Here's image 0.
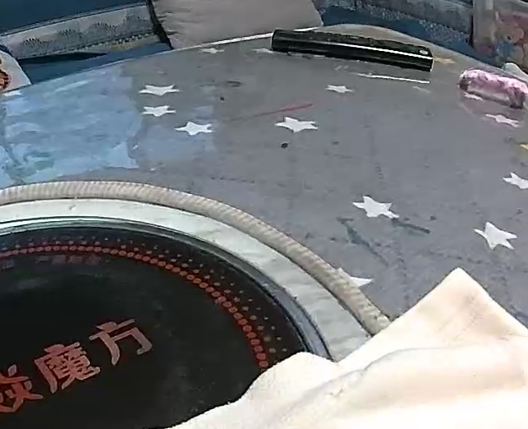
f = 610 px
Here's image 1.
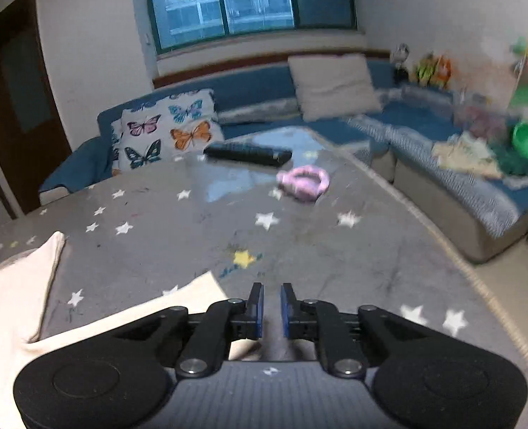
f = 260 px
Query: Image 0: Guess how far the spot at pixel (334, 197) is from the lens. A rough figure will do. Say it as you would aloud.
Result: Thirteen inches.
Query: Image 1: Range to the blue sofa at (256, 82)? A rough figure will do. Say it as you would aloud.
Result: Sixty-two inches.
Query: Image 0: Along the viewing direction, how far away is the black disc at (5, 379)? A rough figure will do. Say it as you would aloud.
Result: Eight inches.
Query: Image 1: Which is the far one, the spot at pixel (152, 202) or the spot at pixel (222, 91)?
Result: The spot at pixel (222, 91).
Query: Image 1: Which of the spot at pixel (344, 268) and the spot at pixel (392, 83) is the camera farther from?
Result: The spot at pixel (392, 83).
